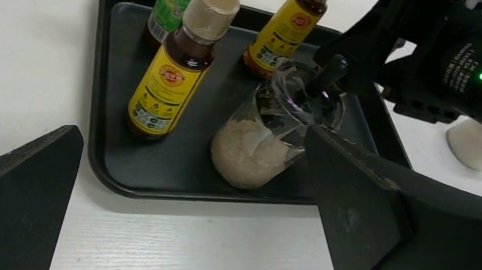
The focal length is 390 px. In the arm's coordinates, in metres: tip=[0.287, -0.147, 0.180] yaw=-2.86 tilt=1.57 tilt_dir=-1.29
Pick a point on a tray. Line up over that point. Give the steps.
Tray: at (112, 145)
Spot straight below the gripper: (94, 258)
Gap right in the picture ~ -0.002 m
Gap up in the picture ~ 0.088 m
Picture right, in the arm's axes = (cos(yaw), sin(yaw)) = (cos(-2.86), sin(-2.86)) = (-0.961, -0.278)
Picture up, in the arm's axes = (-sin(yaw), cos(yaw)) = (0.278, -0.961)
Move = gap right * picture right + gap up * picture up = -0.002 * (-0.961, -0.278) + 0.088 * (0.278, -0.961) = (0.026, -0.084) m
New position = tip + move = (0.287, -0.147) + (0.026, -0.084) = (0.313, -0.231) m
Distance to move = sqrt(0.026**2 + (-0.084)**2) = 0.088 m
Already lined up (within 0.02 m)? 0.088 >= 0.02, so no
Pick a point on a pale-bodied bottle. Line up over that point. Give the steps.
Pale-bodied bottle: at (254, 145)
Spot straight below the gripper: (94, 258)
Gap right in the picture ~ 0.096 m
Gap up in the picture ~ 0.079 m
Picture right, in the arm's axes = (cos(yaw), sin(yaw)) = (cos(-2.86), sin(-2.86)) = (-0.961, -0.278)
Picture up, in the arm's axes = (-sin(yaw), cos(yaw)) = (0.278, -0.961)
Move = gap right * picture right + gap up * picture up = 0.096 * (-0.961, -0.278) + 0.079 * (0.278, -0.961) = (-0.070, -0.103) m
New position = tip + move = (0.287, -0.147) + (-0.070, -0.103) = (0.217, -0.250) m
Distance to move = sqrt((-0.070)**2 + (-0.103)**2) = 0.125 m
Already lined up (within 0.02 m)? 0.125 >= 0.02, so no
